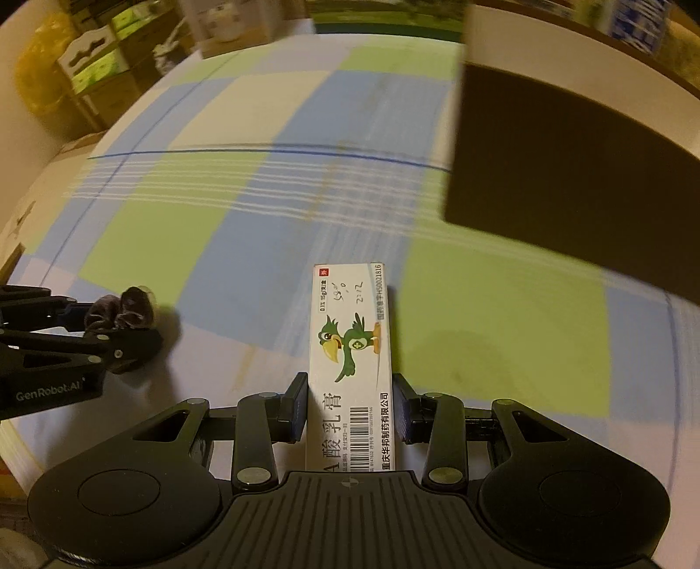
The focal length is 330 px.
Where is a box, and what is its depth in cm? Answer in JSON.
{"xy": [351, 412], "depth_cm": 12.9}
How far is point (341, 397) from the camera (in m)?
0.13
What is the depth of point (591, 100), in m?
0.10
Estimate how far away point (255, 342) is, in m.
0.19
